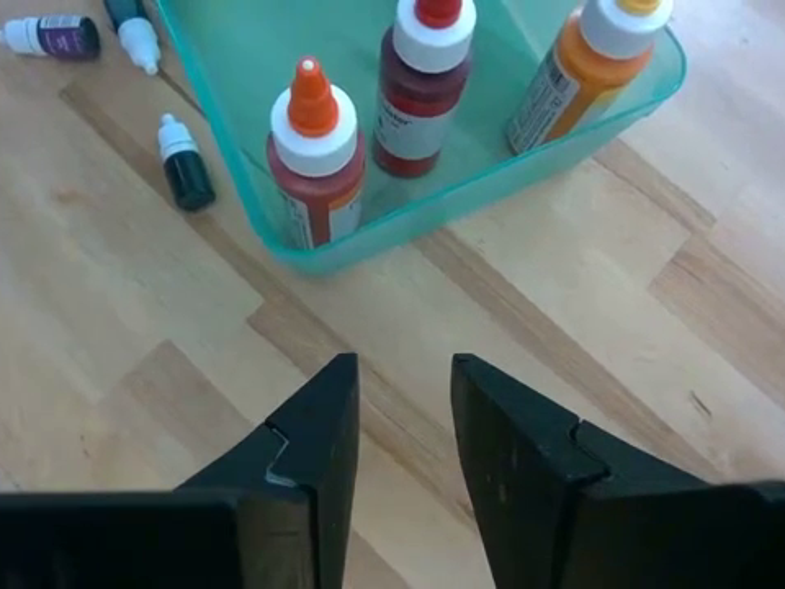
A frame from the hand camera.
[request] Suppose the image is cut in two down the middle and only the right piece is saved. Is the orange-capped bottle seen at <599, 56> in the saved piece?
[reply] yes
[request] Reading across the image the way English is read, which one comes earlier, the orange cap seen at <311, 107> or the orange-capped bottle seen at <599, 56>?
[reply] the orange cap
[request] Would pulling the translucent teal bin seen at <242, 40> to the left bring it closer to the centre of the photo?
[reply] no
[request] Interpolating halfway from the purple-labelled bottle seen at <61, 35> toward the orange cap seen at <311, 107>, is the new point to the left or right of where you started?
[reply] right
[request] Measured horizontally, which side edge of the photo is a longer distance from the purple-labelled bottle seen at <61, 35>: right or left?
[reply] right
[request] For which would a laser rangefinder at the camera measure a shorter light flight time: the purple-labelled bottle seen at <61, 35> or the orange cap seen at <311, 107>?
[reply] the orange cap
